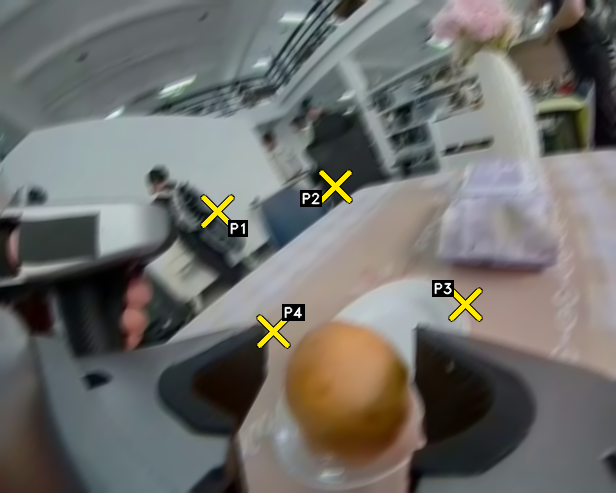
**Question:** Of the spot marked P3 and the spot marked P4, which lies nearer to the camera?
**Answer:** the spot marked P3

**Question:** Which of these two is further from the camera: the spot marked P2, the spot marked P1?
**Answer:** the spot marked P1

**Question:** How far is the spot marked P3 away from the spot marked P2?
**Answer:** 1.22 meters

